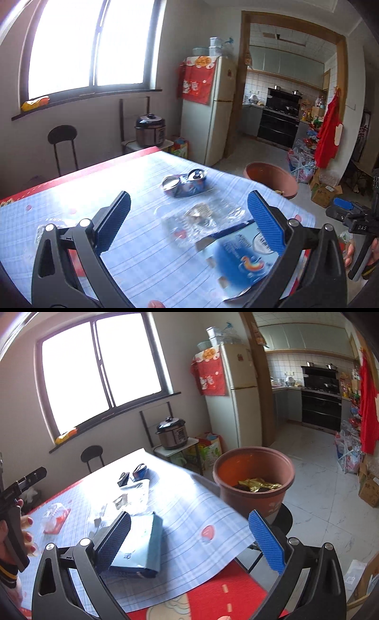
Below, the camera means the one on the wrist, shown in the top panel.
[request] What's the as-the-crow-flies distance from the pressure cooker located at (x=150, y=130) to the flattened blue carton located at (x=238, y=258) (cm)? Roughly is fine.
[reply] About 114 centimeters.
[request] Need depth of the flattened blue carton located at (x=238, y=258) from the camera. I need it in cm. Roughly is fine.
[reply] Around 18 centimeters.
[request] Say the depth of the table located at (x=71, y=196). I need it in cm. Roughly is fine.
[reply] It's roughly 29 centimeters from the lens.
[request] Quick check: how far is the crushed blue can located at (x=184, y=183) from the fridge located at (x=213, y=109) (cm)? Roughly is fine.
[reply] They're about 129 centimeters apart.
